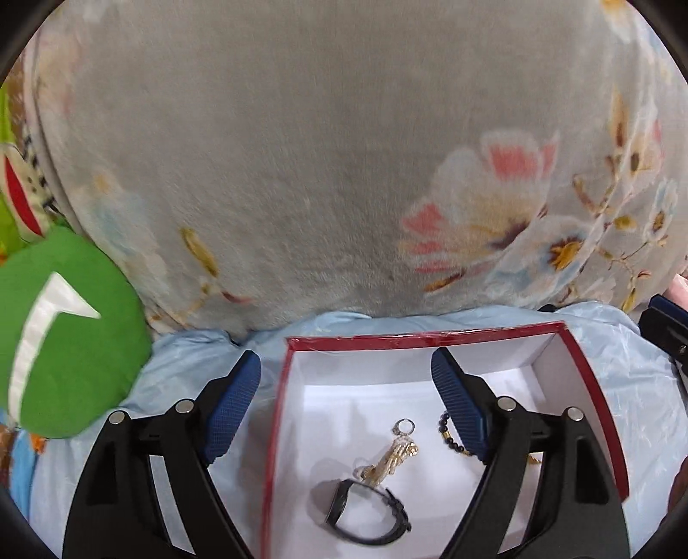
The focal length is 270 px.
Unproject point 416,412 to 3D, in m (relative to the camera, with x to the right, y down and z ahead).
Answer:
(0.082, 0.150, 0.265)

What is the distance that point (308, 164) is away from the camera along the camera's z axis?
0.21 m

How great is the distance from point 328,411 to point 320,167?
0.823ft

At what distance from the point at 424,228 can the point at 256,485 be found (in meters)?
0.32

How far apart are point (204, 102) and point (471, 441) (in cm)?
26.7

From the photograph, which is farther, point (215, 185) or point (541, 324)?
point (541, 324)

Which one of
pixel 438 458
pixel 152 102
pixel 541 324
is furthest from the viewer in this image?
pixel 541 324

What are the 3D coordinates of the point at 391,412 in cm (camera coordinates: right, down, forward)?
(5.4, 14.8, 26.7)

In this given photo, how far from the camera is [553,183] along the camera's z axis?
21.2 centimetres

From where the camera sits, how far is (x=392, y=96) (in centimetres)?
16.6

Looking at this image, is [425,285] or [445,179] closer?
[445,179]

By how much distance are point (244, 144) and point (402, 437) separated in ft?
1.05

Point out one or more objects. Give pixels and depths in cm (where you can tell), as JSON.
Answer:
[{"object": "small silver ring", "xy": [404, 426]}, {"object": "dark bead bracelet", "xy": [449, 430]}, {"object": "green cushion", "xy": [77, 326]}, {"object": "grey floral blanket", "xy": [300, 171], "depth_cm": 21.2}, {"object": "black watch", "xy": [397, 511]}]

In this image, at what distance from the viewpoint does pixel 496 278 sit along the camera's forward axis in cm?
32.1

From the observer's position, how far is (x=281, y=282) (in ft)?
0.99

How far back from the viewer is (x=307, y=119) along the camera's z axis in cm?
18.0

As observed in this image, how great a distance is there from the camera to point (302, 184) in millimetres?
220

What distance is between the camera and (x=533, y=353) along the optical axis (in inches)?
10.72
